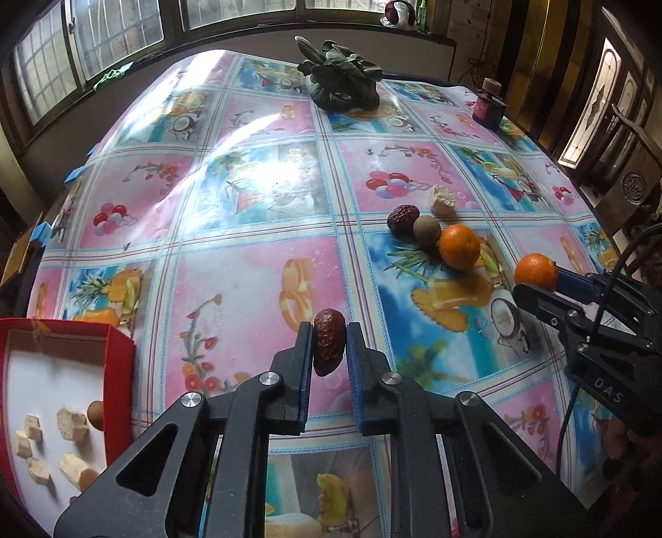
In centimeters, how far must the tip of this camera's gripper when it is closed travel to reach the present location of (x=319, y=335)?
1.5

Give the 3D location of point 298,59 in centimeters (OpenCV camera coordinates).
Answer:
(-13.4, -95.5, 85.9)

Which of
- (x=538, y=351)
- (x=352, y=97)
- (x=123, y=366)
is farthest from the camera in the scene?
(x=352, y=97)

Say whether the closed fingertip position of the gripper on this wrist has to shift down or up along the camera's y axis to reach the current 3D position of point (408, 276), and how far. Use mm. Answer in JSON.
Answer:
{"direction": "up", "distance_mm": 31}

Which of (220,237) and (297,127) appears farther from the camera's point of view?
(297,127)

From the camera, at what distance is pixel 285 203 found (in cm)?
21.2

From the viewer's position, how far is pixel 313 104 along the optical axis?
0.339 metres

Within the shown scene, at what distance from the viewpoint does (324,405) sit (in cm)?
13.0

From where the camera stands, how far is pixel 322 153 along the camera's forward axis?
0.833 feet

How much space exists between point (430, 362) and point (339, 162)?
202mm

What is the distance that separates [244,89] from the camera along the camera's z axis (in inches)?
12.51

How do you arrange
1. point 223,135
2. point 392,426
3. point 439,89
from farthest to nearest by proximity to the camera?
point 439,89 → point 223,135 → point 392,426

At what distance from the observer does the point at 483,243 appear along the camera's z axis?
0.195 m

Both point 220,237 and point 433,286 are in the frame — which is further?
point 220,237

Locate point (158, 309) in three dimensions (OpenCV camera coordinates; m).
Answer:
(-0.127, 0.029, 0.158)

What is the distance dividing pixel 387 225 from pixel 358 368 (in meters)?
0.133

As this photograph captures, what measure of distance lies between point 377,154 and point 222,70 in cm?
33.0

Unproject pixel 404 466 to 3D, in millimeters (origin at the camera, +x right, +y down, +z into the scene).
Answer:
(19, 47, 46)

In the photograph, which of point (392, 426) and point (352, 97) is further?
point (352, 97)

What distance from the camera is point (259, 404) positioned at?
68 millimetres

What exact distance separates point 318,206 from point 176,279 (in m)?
0.130

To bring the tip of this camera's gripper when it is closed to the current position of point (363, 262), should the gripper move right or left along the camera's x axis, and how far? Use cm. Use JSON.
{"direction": "right", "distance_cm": 2.5}

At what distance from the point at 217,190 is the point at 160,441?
0.224 metres

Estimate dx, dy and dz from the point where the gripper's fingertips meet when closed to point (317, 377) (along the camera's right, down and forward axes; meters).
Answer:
(-0.006, 0.027, 0.009)

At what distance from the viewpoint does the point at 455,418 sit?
0.206 feet

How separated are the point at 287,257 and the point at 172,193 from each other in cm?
16.0

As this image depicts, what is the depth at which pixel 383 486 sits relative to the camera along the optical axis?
102 mm
